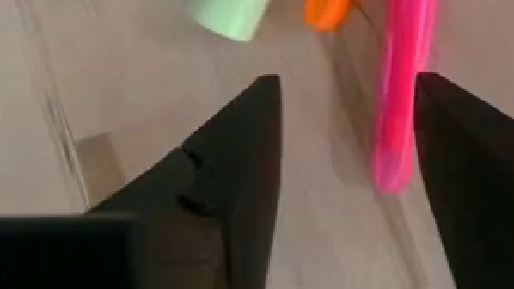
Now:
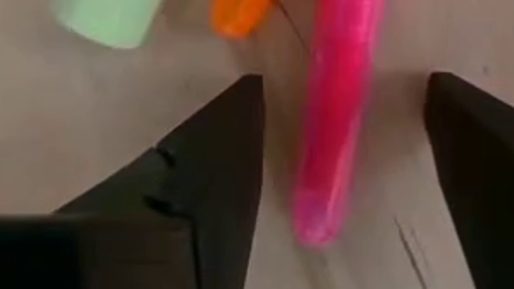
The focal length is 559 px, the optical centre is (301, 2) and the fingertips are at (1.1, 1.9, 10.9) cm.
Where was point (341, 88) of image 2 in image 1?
[404, 70]
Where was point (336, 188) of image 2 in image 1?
[405, 148]
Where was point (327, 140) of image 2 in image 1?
[395, 112]
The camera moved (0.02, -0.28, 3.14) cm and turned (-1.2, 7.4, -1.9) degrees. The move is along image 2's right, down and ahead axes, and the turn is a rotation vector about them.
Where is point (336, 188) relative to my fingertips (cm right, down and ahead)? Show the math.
In image 1: (405, 148)
Lens distortion: small
Corrected for the turn = (405, 148) rotated by (1.2, -7.4, 1.9) degrees = (327, 136)
Shift in y = 136 - 188 = -52 px
Pixels from centre = 136 - 2 = 134 px
Depth = (focal length * move down - pixels from centre * move ahead) / shift = (559 * (-0.28) - 134 * 3.14) / (-52) = (-156.52 - 420.76) / (-52) = -577.28 / (-52) = 11.1 cm
Right of the camera = (x - centre x) * depth / focal length = (336 - 301) * 11.1 / 559 = 0.7 cm
Down from the camera = (y - centre y) * depth / focal length = (188 - 2) * 11.1 / 559 = 3.7 cm
Offset = (right, down, depth) - fingertips = (0.7, 3.7, 11.1) - (1.1, 1.9, 10.9) = (-0.4, 1.8, 0.2) cm
Is that point where the fingertips would close? no
